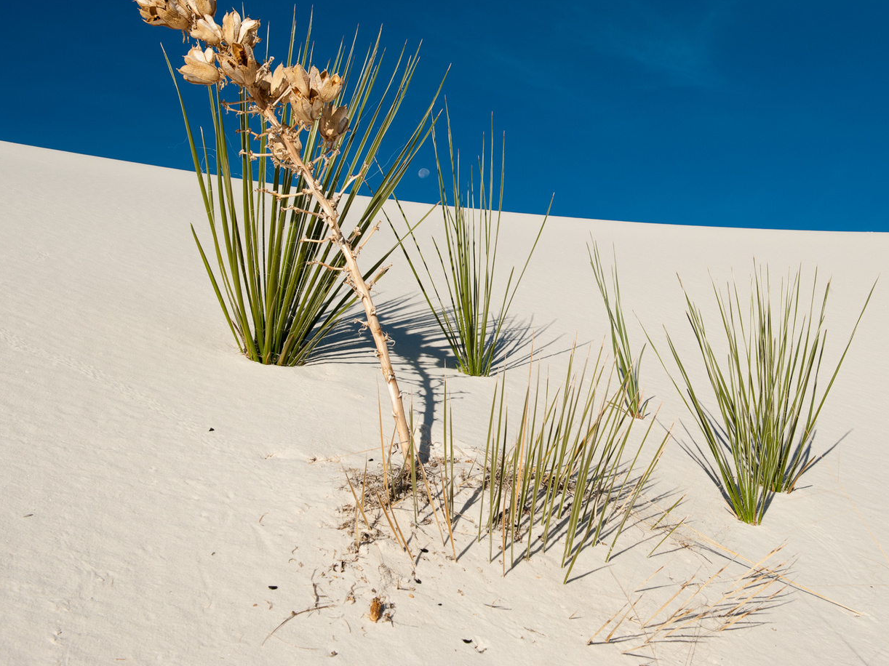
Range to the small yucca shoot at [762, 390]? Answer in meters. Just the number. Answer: 1.500
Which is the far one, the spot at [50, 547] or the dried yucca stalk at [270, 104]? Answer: dried yucca stalk at [270, 104]
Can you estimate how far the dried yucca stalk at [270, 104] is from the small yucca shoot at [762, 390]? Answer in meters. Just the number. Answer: 1.068
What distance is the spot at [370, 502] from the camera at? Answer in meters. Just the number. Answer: 1.094
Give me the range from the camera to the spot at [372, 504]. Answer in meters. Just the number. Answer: 1.095
